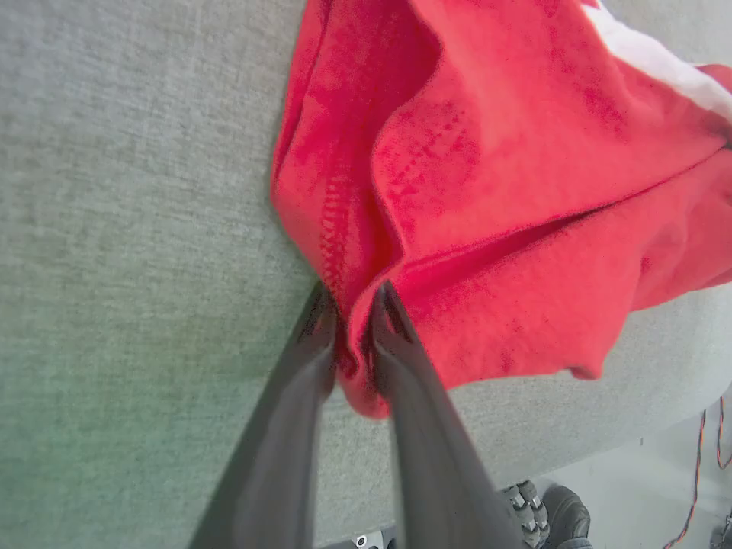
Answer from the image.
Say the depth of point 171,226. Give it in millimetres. 92 millimetres
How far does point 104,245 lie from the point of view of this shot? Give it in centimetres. 8.3 centimetres
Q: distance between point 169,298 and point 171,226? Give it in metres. 0.018 metres
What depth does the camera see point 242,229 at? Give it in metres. 0.100 metres
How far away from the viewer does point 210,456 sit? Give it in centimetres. 10.7 centimetres
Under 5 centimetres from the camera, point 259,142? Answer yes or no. No
